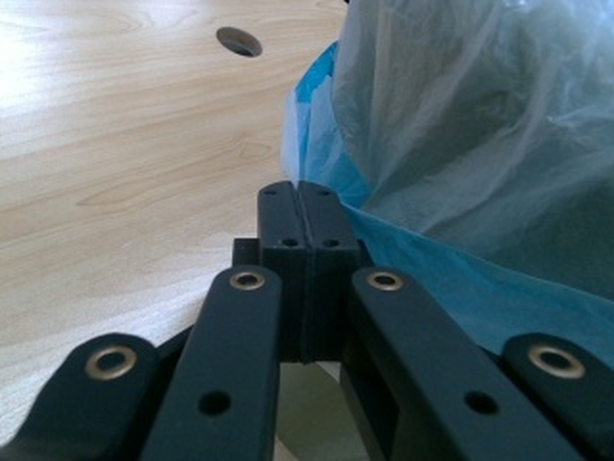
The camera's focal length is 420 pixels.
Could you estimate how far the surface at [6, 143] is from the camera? 233mm
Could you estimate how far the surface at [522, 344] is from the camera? 66mm
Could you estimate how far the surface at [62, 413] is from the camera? 49mm
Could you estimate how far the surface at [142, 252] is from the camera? 232mm
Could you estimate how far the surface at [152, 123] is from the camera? 295mm
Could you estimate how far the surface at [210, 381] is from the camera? 54mm
